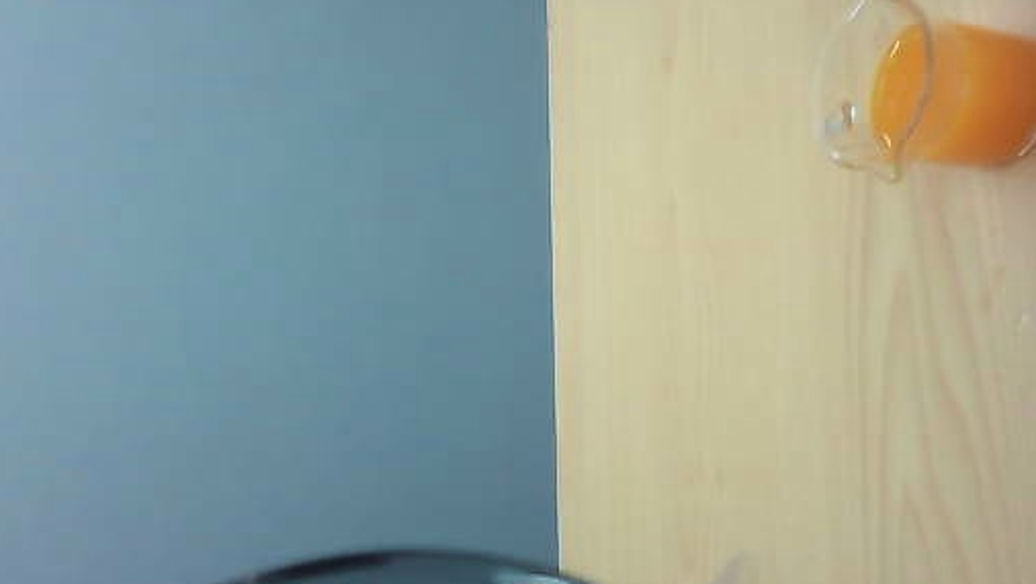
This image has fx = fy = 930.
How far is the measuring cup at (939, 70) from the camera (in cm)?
30.8
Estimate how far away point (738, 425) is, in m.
0.491
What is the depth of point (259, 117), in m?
1.463
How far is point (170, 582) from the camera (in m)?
1.333
